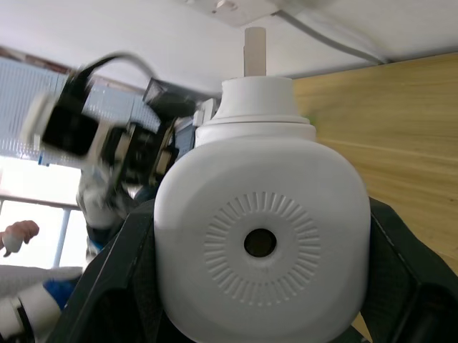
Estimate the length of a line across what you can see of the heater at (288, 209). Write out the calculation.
Real size ≈ 5.5 cm
Endpoints: (155, 209), (369, 209)
Size in the image = 369 - 155 = 214 px
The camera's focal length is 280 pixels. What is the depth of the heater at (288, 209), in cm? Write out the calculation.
Distance from the camera = focal length × real size / size in the image = 280 × 5.5 / 214 = 7.2 cm
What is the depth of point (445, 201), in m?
0.26
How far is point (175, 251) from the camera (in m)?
0.07
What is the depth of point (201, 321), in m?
0.07
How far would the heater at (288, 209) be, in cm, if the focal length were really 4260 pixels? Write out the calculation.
Distance from the camera = focal length × real size / size in the image = 4260 × 5.5 / 214 = 109.5 cm
